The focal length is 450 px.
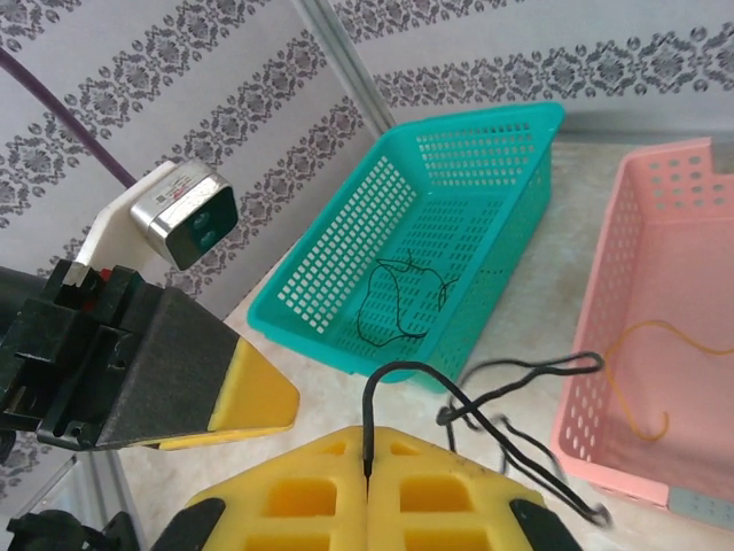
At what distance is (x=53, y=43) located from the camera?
1.899 feet

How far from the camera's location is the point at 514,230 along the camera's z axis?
17.84 inches

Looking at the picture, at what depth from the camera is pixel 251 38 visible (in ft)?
2.373

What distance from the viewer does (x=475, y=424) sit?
406mm

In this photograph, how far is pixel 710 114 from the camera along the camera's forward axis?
1.586 feet

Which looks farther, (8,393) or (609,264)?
(609,264)

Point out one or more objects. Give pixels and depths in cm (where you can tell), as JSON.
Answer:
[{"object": "black cable", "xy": [396, 301]}, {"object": "teal basket", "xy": [344, 247], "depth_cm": 59.4}, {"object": "pink basket", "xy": [677, 344], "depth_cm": 35.4}]

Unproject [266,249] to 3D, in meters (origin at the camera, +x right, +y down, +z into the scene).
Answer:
(-0.186, -0.057, 0.836)

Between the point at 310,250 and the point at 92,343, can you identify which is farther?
the point at 310,250

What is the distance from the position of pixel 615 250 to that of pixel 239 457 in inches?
17.92

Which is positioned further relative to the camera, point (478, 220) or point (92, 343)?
point (478, 220)

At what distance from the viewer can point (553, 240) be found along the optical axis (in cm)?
49.4

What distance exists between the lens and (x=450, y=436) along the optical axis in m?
0.401

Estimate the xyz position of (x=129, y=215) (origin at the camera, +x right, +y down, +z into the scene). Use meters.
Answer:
(-0.106, -0.029, 0.199)

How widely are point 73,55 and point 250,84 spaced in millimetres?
248

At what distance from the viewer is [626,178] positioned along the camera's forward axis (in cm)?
39.7

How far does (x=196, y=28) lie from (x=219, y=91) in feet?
0.300

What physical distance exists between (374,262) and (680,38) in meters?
0.411
